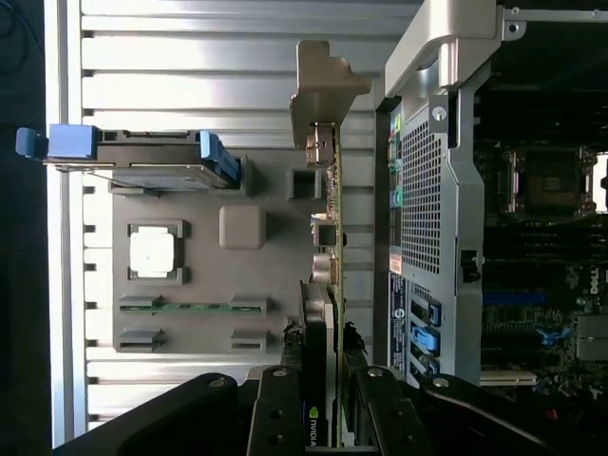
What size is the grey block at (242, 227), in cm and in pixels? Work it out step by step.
Real size ≈ 3.0 cm
Edge pixels: (219, 227), (265, 227)
Size in pixels = 265 - 219 = 46 px
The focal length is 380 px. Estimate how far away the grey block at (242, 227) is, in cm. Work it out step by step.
Depth = focal length * real size / size in pixels = 380 * 3.0 / 46 = 24.8 cm
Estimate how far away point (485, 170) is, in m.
0.370
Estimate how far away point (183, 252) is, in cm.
37.9
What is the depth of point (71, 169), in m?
0.244
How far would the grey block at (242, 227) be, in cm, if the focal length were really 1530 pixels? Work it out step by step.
Depth = focal length * real size / size in pixels = 1530 * 3.0 / 46 = 99.8 cm
